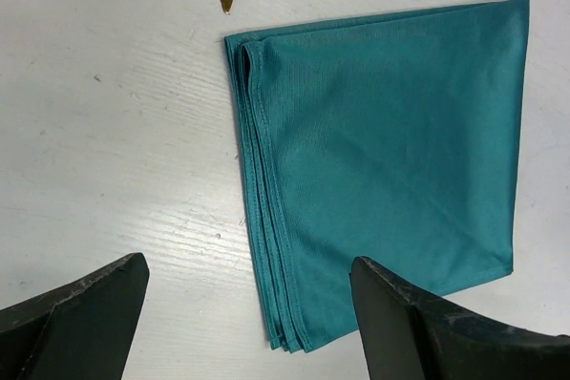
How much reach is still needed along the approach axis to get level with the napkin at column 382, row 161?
14.0 cm.

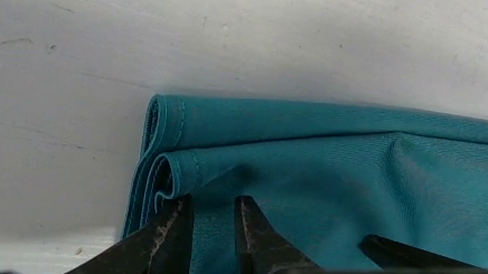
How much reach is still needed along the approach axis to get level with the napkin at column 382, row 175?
2.0 cm.

